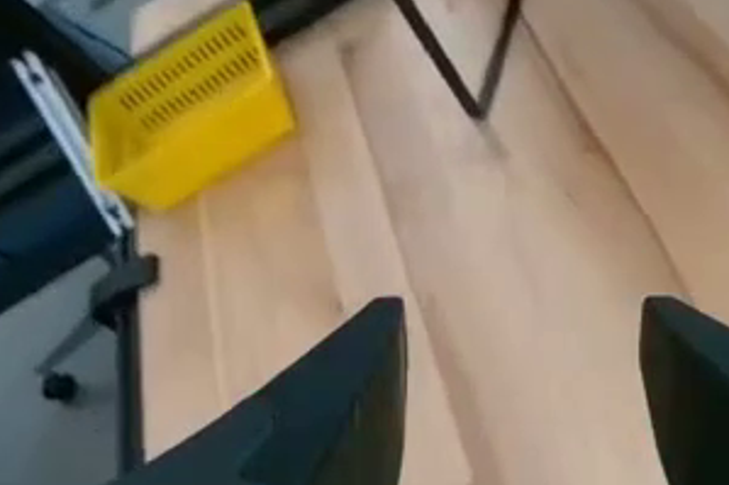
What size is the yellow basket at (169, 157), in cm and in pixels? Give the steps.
Actual span ~ 15.6 cm
Edges: (96, 169), (271, 64)
Span in pixels = sqrt((271 - 96)**2 + (169 - 64)**2) = 204 px
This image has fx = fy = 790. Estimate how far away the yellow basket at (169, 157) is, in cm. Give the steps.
Distance = focal length * actual span / span in pixels = 790 * 15.6 / 204 = 60.4 cm
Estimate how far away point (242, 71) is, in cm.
63.9
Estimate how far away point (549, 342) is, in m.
0.413
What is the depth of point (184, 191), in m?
0.592
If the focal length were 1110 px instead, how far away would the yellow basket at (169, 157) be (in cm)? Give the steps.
Distance = focal length * actual span / span in pixels = 1110 * 15.6 / 204 = 84.9 cm
